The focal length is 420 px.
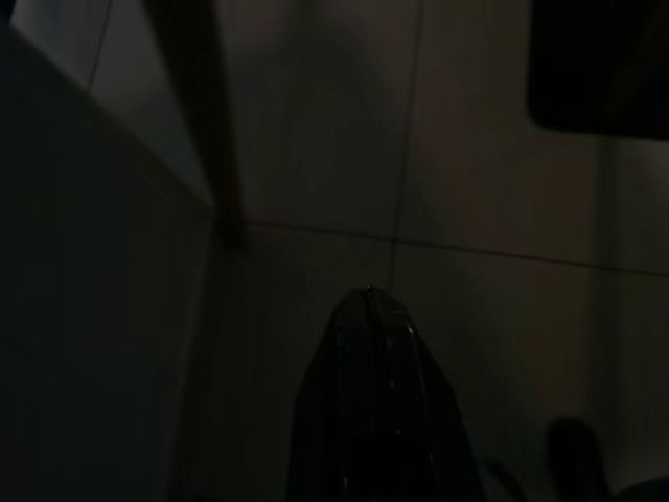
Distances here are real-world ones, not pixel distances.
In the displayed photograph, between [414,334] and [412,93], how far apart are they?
0.770 m

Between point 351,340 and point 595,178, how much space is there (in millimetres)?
883

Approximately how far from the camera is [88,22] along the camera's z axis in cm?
79.5

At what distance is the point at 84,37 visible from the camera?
2.587 feet

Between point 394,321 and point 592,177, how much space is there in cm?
87.5

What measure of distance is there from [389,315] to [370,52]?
0.808 m

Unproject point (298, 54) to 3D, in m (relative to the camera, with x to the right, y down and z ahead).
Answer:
(-0.069, -0.376, 0.801)

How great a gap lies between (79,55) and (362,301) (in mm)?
919

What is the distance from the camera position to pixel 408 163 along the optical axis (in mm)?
752

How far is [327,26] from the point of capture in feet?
2.653

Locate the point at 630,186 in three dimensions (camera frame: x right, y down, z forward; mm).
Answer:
(563, -122, 789)

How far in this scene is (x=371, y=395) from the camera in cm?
7.0

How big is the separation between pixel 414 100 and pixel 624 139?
0.417 metres

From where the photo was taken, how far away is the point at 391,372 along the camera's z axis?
0.238ft

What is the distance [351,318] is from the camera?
0.288ft

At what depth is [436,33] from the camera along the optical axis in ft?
2.639

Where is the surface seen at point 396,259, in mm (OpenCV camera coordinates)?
(105, 15, 714)

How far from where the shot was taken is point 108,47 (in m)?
0.783
